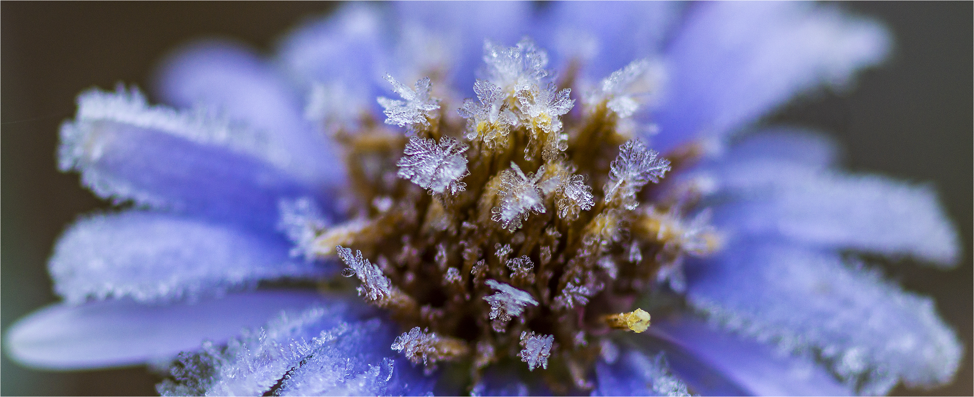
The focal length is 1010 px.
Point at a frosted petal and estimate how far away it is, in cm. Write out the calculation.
Location: (139, 330)
Edges: (8, 347), (323, 297)
Size in the image = √((323 - 8)² + (347 - 297)²) = 319 px
Real size ≈ 1.1 cm
Depth = focal length · real size / size in the image = 1010 · 1.1 / 319 = 3.5 cm
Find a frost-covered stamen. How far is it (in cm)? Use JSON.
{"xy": [429, 347], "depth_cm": 3.2}
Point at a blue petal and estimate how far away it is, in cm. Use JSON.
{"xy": [165, 258], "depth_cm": 3.4}
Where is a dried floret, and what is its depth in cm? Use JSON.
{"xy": [435, 164], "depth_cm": 3.1}
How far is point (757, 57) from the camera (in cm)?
4.1
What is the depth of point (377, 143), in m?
0.04
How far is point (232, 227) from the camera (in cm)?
3.6
